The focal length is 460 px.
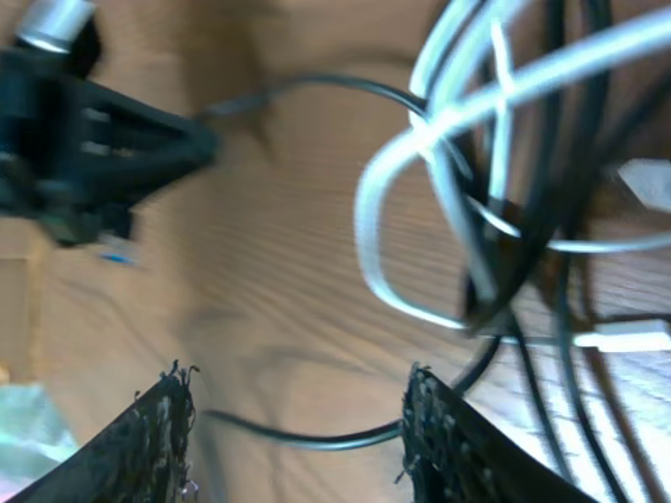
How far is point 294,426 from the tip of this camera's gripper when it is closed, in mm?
178

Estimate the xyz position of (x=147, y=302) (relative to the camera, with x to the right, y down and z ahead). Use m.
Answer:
(-0.171, 0.046, 0.395)

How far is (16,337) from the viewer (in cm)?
69.5

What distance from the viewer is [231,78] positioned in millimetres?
304

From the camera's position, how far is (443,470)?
8.3 centimetres

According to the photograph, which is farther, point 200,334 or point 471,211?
point 200,334

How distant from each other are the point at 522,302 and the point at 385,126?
0.323ft

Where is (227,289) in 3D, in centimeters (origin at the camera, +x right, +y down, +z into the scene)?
(-7.5, 2.6, 30.6)

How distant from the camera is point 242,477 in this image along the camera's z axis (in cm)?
29.4

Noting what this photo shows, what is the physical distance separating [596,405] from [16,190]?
24.9 centimetres

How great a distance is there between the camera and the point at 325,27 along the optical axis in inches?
9.53

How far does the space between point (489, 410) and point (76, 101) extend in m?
0.229

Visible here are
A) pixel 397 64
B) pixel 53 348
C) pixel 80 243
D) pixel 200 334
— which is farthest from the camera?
pixel 53 348

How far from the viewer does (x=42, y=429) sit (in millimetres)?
752

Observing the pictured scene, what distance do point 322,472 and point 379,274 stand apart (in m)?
0.114

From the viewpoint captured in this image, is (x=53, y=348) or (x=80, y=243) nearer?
(x=80, y=243)

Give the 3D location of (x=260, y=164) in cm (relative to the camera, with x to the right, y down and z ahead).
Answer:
(-4.7, -5.4, 28.0)

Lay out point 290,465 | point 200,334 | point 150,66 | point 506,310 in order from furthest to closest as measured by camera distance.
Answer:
point 150,66, point 200,334, point 290,465, point 506,310

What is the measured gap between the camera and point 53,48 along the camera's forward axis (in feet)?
0.685

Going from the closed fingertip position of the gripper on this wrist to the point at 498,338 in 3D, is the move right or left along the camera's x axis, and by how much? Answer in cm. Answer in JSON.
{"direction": "right", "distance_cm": 7.2}

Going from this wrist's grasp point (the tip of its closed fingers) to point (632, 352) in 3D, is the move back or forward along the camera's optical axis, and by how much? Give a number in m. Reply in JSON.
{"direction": "forward", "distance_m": 0.056}

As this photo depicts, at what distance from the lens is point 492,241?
18.1 cm

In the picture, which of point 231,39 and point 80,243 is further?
point 231,39

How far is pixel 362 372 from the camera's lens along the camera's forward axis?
22.5 centimetres

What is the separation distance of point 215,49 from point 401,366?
0.828 feet

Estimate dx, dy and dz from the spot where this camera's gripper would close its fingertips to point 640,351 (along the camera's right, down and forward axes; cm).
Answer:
(10.4, -0.4, 5.5)

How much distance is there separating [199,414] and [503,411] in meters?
0.234
